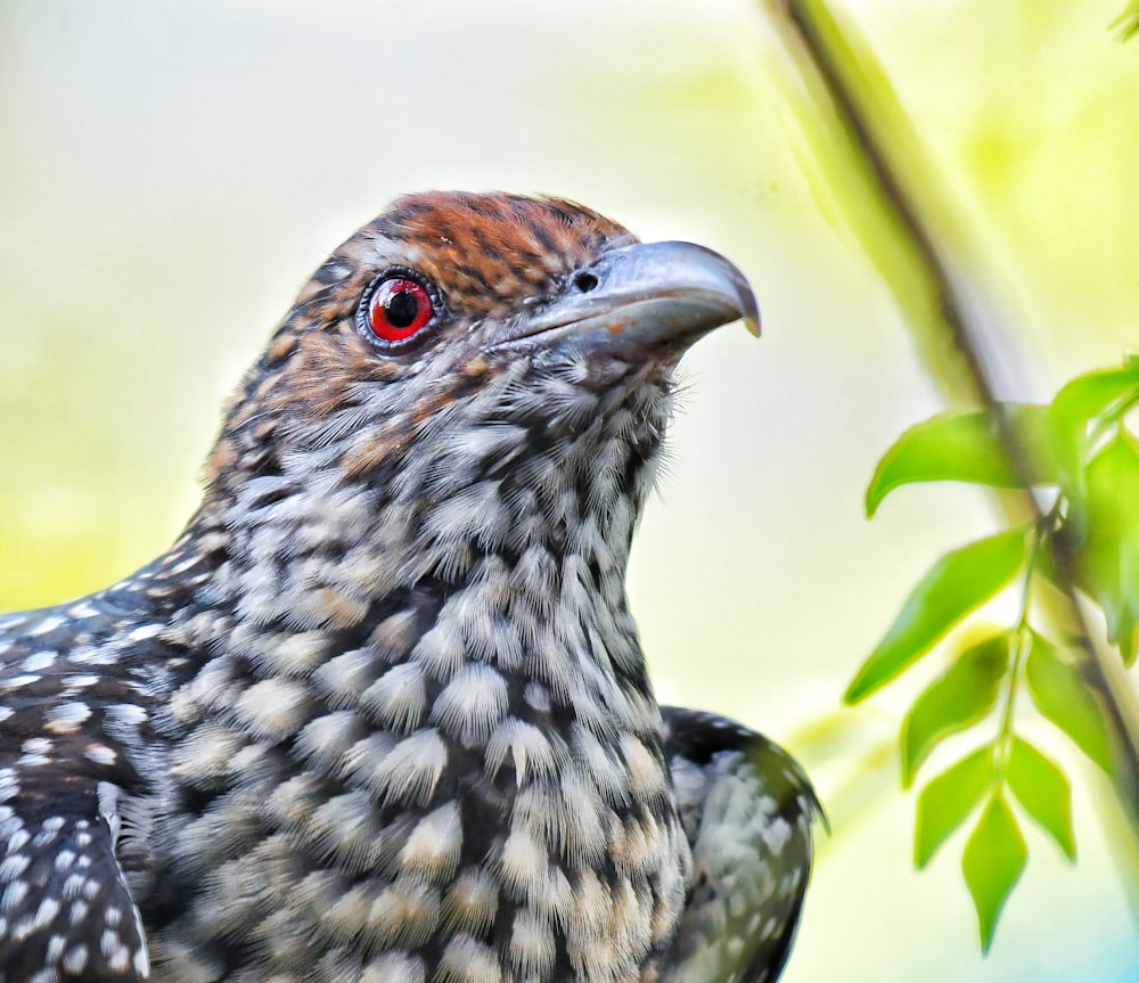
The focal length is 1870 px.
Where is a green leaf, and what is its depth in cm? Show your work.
Pixel: (941, 606)
Edges: (843, 697), (1023, 529)
Apparent size = sqrt((1023 - 843)**2 + (697 - 529)**2) = 246 px
Real size ~ 3.3 cm
Distance from the camera = focal length * real size / apparent size = 1870 * 3.3 / 246 = 25.1 cm
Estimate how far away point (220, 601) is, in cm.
33.7
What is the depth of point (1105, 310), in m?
0.271
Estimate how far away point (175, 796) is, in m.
0.313
